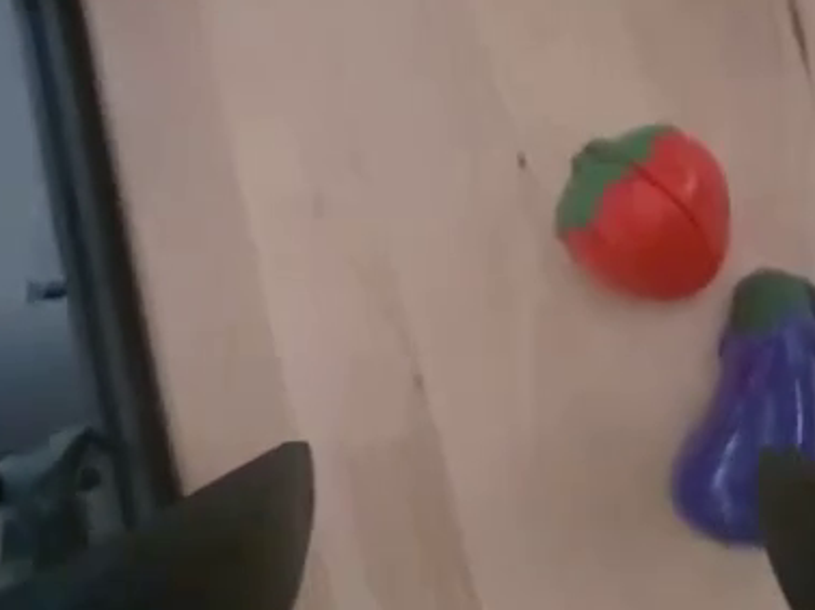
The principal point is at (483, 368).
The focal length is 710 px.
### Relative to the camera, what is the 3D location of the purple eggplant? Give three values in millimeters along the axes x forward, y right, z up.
[168, 68, -10]

